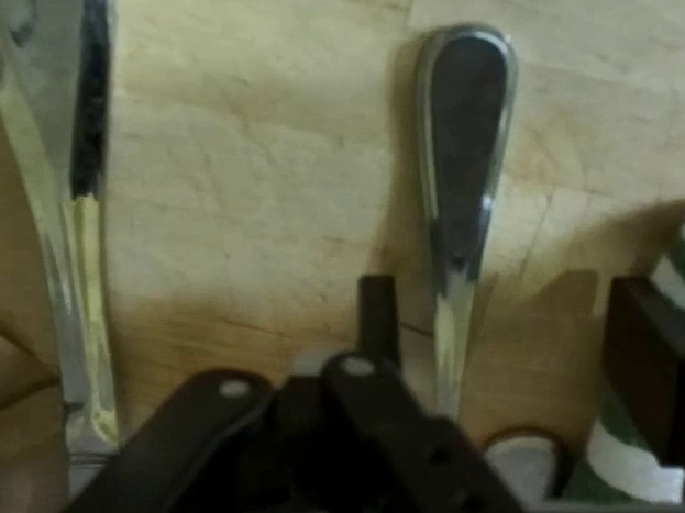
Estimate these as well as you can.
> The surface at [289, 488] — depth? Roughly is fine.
12 centimeters
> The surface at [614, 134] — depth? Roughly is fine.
16 centimeters
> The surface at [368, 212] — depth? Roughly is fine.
17 centimeters
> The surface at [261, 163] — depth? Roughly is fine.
17 centimeters
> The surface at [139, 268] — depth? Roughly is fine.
18 centimeters
